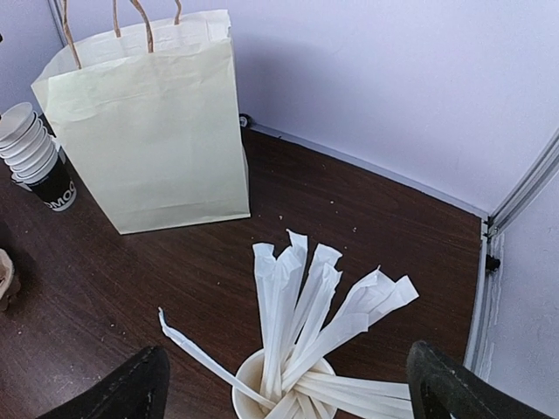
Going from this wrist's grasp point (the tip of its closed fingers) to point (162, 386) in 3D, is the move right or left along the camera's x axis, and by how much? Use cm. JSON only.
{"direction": "left", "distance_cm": 4.6}

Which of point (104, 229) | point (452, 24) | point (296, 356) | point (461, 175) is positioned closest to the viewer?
point (296, 356)

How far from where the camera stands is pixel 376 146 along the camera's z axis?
509mm

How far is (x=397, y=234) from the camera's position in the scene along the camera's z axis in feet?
1.431

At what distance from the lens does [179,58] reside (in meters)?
0.226

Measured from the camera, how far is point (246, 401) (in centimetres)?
21.3

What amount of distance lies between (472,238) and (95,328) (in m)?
0.602

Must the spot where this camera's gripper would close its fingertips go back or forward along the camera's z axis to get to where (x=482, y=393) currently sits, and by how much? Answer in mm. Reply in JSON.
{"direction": "back", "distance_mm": 38}

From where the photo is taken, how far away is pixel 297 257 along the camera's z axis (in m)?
0.169

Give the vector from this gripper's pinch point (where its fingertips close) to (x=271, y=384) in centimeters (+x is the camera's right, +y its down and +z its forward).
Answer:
(-1.3, 9.9, 13.4)

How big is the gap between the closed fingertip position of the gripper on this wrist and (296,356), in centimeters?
12.8

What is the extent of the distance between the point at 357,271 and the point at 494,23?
1.296 ft

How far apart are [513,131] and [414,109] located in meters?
0.167

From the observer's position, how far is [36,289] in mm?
347

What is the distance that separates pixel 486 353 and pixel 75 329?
609 mm

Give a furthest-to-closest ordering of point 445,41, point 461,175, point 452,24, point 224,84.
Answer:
point 461,175 > point 445,41 > point 452,24 > point 224,84

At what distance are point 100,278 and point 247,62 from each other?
441mm

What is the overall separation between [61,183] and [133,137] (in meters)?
0.247

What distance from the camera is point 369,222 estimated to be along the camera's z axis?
17.66 inches

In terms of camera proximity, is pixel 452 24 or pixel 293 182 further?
pixel 293 182

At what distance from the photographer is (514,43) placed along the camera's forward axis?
10.52 inches

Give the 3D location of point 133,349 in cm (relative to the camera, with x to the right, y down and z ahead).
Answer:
(-19.4, 18.2, 31.7)

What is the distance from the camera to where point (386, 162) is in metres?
0.522

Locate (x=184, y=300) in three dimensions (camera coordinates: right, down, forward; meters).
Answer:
(-0.131, 0.123, 0.363)

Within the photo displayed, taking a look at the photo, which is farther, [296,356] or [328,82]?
[328,82]

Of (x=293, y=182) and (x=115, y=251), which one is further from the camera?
(x=293, y=182)

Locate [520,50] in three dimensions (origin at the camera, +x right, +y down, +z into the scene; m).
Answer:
(0.316, -0.211, 0.269)
